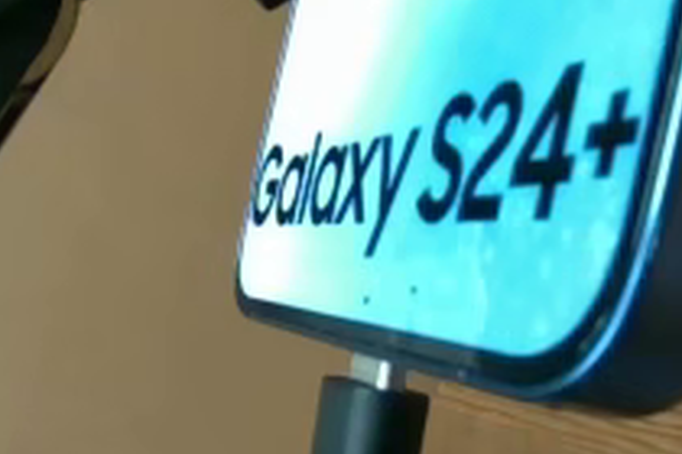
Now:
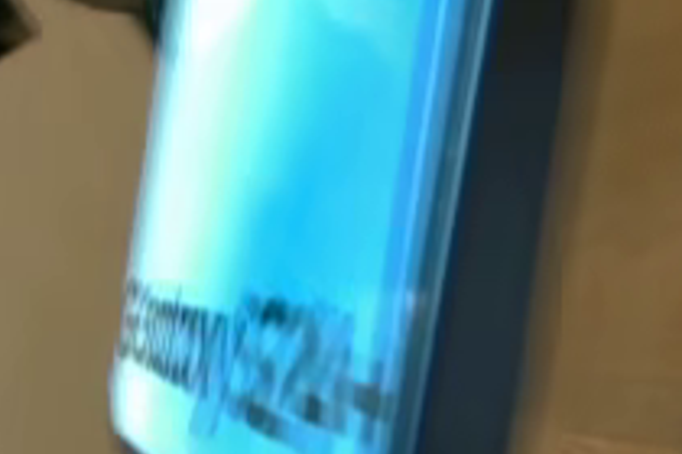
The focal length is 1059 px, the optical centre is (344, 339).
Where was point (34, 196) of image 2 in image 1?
[89, 146]
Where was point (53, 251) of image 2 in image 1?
[107, 203]
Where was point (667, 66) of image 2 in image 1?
out of view
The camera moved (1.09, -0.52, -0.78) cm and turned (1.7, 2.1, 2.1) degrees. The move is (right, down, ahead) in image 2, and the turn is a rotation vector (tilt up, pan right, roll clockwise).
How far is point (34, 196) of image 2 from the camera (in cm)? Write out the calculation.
Match in image 1: (89, 146)
Lens distortion: small
With the camera's turn undone = (89, 146) rotated by (-1.7, -2.1, -2.1) degrees = (43, 187)
Parallax in x = 43 - 34 = 9 px, too small to triangulate
Estimated depth: about 85.7 cm
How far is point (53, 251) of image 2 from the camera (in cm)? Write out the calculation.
Match in image 1: (107, 203)
Lens distortion: small
With the camera's turn undone = (107, 203) rotated by (-1.7, -2.1, -2.1) degrees = (62, 243)
Parallax in x = 62 - 53 = 9 px, too small to triangulate
Estimated depth: about 86.3 cm
